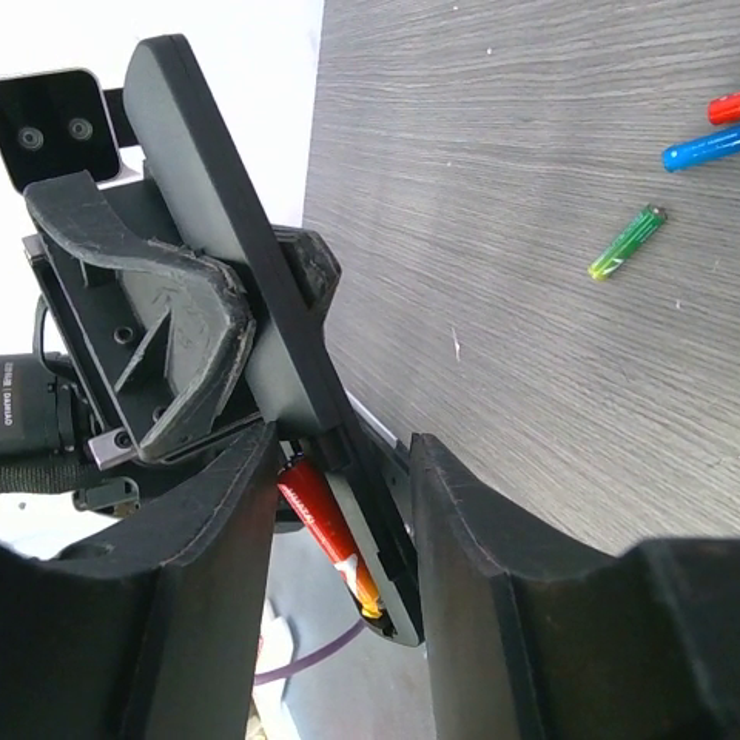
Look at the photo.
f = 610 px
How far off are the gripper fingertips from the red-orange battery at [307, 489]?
Approximately 1.4 cm
